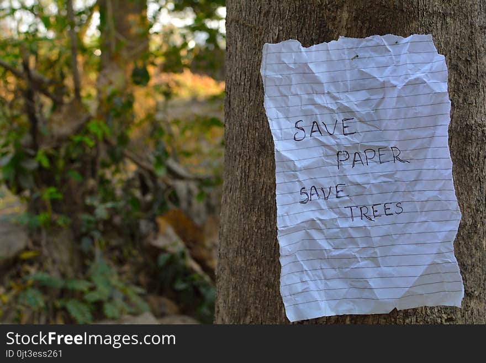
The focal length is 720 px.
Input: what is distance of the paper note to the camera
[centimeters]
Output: 44.6 cm.
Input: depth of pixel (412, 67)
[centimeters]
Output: 45.0 cm.
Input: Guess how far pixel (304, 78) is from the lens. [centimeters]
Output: 45.5 cm.
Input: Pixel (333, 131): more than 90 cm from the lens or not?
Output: No.
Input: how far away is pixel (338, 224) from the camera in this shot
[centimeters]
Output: 44.5 cm.
